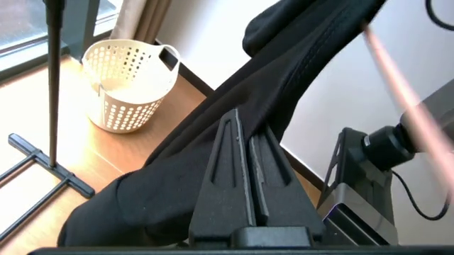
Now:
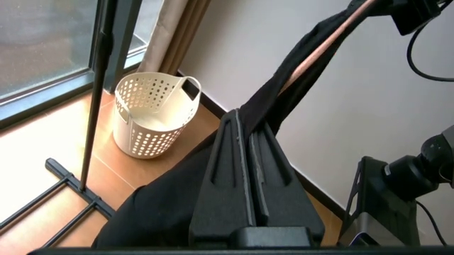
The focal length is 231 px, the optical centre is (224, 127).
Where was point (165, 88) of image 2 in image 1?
[141, 58]
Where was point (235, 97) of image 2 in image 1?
[217, 70]
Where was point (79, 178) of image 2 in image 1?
[47, 154]
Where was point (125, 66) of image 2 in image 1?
[96, 33]
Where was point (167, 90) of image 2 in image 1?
[143, 60]
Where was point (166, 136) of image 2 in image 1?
[142, 109]
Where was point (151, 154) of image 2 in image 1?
[128, 128]
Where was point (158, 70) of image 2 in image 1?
[133, 38]
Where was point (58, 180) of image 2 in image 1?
[25, 156]
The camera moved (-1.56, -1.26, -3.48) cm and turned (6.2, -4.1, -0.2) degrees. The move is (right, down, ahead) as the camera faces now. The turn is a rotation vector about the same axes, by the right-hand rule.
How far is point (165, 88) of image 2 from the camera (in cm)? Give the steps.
In image 1: (141, 58)
Lens distortion: small
Without the rotation = (141, 58) rotated by (-6.2, 4.1, 0.2) degrees = (161, 85)
Disparity in x = 161 - 165 = -4 px, too small to triangulate
Depth ≈ 121.0 cm
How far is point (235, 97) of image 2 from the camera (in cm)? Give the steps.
In image 1: (217, 70)
Lens distortion: small
Without the rotation = (217, 70) rotated by (-6.2, 4.1, 0.2) degrees = (234, 96)
Disparity in x = 234 - 235 = -1 px, too small to triangulate
Depth ≈ 145.9 cm
